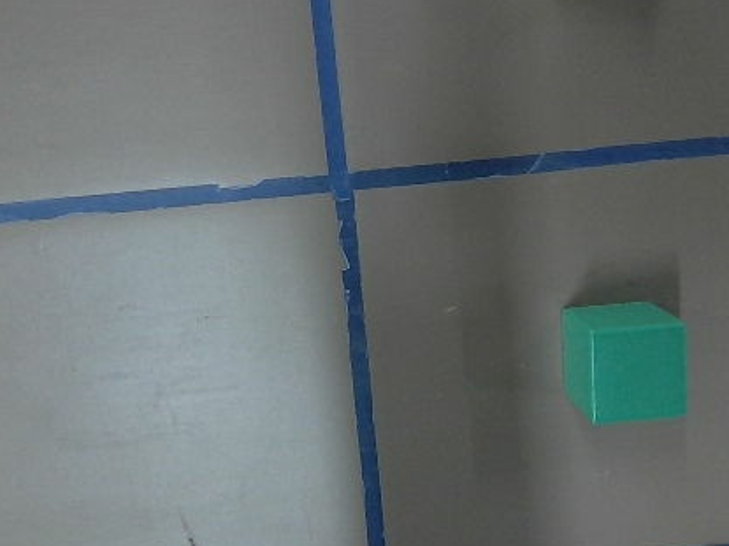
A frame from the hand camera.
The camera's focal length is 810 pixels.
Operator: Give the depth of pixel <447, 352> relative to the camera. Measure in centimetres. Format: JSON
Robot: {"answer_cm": 44.3}
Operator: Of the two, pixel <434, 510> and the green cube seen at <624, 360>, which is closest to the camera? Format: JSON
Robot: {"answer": "green cube seen at <624, 360>"}
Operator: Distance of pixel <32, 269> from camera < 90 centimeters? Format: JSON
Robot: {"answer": true}
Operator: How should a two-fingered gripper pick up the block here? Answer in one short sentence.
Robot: Close the fingers on two opposite flat sides of the block, then lift it straight up.
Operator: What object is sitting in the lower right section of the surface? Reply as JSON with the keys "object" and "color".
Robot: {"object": "cube", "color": "green"}
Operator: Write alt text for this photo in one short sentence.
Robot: A green cube rests on a gray surface divided by crossing strips of blue tape.
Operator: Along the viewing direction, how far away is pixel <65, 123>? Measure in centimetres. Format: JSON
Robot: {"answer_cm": 41.0}
